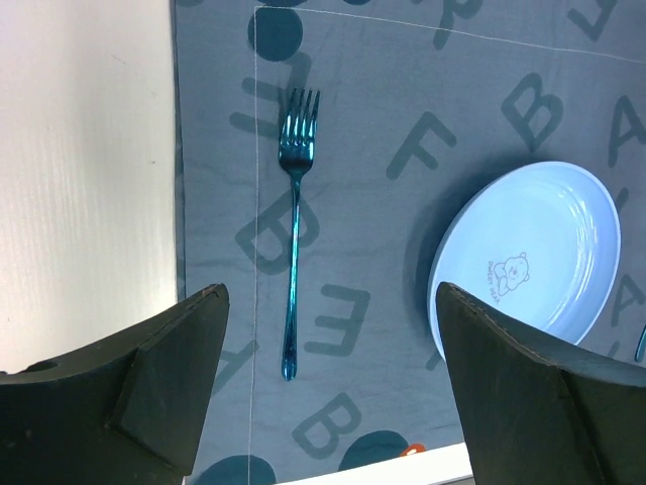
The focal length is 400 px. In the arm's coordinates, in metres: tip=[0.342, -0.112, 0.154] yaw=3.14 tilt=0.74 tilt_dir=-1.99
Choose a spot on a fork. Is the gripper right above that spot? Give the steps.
Fork: at (294, 263)
Going straight down, the gripper lands at: (266, 234)
Gap right in the picture: about 0.020 m
Gap up in the picture: about -0.023 m
Picture right, in the arm's axes = (cos(yaw), sin(yaw)) = (cos(3.14), sin(3.14)) = (-1.000, 0.002)
Picture up, in the arm's axes = (-sin(yaw), cos(yaw)) = (-0.002, -1.000)
Move = gap right * picture right + gap up * picture up = 0.020 * (-1.000, 0.002) + (-0.023) * (-0.002, -1.000) = (-0.020, 0.023) m
New position = tip + move = (0.342, -0.112) + (-0.020, 0.023) = (0.322, -0.089) m
Length of the move = sqrt((-0.020)^2 + 0.023^2) = 0.030 m
Lined up (within 0.02 m)? 0.030 >= 0.02, so no
